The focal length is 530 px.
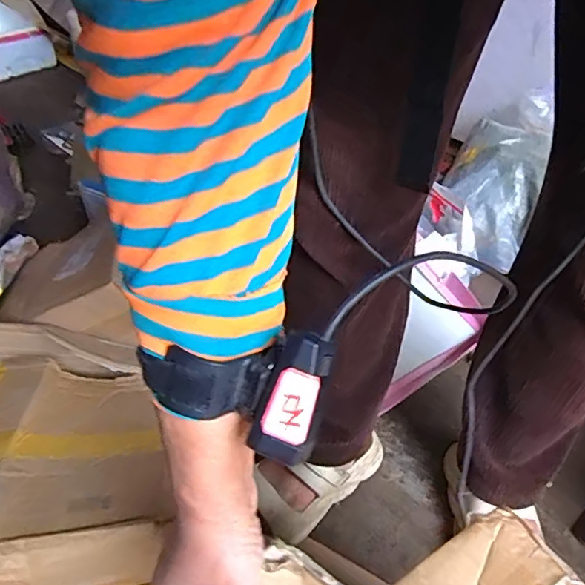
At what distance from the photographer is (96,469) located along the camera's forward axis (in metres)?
0.60

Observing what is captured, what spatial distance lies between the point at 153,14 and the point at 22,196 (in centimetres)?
119.4

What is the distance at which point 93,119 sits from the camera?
239mm

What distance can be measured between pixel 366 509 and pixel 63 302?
0.52 metres

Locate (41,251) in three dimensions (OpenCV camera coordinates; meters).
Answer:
(-0.433, -0.066, 0.939)

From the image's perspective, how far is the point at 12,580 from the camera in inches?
19.89

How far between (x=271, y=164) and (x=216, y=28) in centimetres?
6.1

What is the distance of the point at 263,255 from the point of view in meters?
0.27

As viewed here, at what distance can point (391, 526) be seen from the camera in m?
0.69

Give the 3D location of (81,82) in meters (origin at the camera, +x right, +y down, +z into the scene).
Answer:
(-0.711, -0.700, 1.904)

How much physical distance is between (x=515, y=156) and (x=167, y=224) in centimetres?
100.1

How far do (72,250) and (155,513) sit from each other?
530mm

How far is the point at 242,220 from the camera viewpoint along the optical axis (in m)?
0.25

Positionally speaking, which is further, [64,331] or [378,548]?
[64,331]

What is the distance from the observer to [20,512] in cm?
54.4

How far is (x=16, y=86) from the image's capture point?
1.89 m

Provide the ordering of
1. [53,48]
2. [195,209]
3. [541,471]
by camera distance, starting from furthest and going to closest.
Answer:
[53,48] > [541,471] > [195,209]

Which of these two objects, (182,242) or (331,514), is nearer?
(182,242)

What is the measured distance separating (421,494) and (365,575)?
0.15 meters

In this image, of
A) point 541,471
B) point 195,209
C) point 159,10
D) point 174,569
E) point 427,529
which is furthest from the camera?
point 427,529

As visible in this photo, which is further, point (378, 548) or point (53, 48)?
point (53, 48)

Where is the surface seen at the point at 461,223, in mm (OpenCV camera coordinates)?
(315, -124, 992)

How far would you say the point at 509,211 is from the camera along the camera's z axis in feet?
3.48
